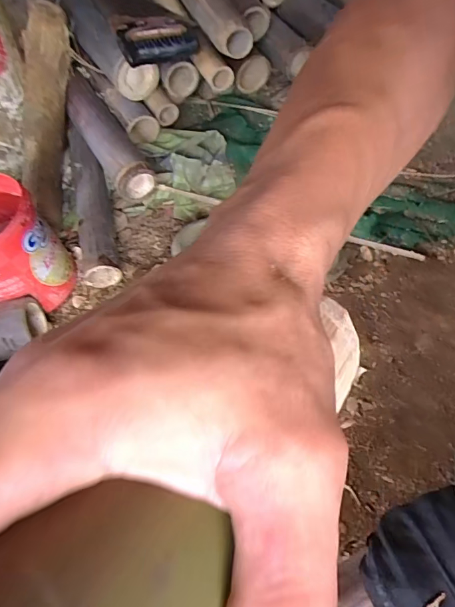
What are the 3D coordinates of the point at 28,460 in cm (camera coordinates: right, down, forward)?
(-3.8, 3.0, 8.1)

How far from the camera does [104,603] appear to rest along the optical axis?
76 millimetres

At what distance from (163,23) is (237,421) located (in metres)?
0.729

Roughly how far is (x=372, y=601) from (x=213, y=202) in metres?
0.546

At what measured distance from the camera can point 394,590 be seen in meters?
0.329

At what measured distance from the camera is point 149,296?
109 mm

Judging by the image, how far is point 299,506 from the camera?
89 millimetres

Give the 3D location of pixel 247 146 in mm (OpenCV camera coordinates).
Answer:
(35, -280, 761)

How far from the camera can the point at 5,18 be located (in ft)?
2.097

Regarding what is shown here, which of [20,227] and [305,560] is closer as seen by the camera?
[305,560]

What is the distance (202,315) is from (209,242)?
3.5cm

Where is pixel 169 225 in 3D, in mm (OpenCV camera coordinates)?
(-94, -126, 691)

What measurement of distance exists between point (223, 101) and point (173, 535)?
34.07 inches

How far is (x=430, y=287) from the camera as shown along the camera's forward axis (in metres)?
0.597

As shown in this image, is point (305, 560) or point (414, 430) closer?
point (305, 560)

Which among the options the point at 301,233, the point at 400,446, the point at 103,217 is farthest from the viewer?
the point at 103,217

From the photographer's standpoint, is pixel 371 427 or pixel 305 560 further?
pixel 371 427

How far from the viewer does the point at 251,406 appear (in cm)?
9.5

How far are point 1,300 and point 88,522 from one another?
1.833ft

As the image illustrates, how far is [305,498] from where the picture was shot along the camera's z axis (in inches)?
3.50

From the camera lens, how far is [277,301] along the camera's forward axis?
111mm

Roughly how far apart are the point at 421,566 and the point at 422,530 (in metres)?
0.028

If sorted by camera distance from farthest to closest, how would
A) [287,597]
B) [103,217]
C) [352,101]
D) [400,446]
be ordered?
[103,217] > [400,446] > [352,101] > [287,597]
